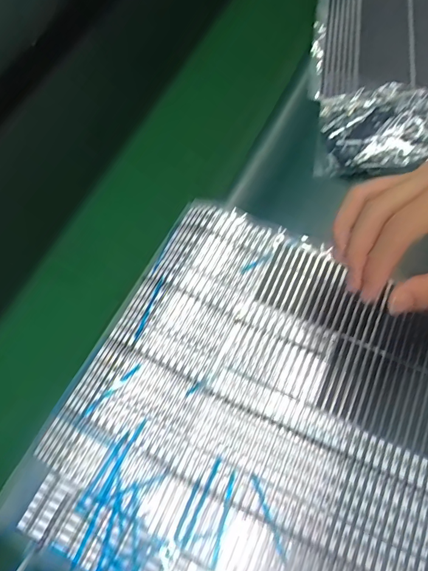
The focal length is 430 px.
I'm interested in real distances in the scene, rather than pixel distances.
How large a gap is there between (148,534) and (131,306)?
17.4 centimetres

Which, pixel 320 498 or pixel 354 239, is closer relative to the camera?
pixel 354 239

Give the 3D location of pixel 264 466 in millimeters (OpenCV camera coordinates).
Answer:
(37, 132, 326)

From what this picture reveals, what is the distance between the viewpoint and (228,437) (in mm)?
337

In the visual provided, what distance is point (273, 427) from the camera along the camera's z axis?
0.336 m

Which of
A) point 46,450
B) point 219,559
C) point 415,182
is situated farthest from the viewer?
point 46,450

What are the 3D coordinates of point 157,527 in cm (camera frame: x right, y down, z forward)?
(-3.9, 16.9, 31.7)

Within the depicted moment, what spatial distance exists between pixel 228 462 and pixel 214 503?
0.028 meters

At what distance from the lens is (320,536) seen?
30.6cm

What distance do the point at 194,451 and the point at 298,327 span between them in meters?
0.126

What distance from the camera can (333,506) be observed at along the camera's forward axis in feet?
1.028

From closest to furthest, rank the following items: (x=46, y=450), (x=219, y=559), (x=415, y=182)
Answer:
(x=415, y=182) → (x=219, y=559) → (x=46, y=450)

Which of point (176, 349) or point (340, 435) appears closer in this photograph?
point (340, 435)

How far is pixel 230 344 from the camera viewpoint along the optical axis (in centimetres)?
36.4

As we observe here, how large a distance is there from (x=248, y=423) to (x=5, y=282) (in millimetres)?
364

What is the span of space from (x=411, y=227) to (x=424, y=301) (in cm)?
4.6

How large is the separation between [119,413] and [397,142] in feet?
1.168

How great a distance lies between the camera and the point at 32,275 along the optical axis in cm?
55.8

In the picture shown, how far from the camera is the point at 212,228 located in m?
0.406

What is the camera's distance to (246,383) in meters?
0.350

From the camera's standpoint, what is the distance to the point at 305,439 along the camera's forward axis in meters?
0.330

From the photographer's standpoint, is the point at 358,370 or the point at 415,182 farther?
the point at 358,370

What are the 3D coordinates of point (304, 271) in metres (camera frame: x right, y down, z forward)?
(0.082, -0.013, 0.387)
